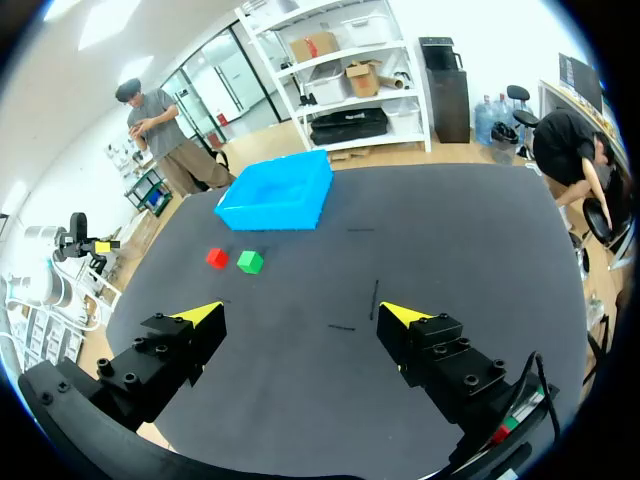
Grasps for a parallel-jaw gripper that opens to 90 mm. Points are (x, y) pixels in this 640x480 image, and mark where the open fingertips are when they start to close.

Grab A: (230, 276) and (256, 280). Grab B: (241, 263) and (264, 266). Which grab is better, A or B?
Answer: B

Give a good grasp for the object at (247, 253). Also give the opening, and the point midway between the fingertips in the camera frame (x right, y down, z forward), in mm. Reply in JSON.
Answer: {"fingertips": [[246, 281], [260, 249]], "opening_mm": 68, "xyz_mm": [-101, 58, 375]}

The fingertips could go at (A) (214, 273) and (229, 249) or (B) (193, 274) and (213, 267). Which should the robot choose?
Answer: A

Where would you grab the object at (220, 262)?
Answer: [[211, 270], [228, 250]]

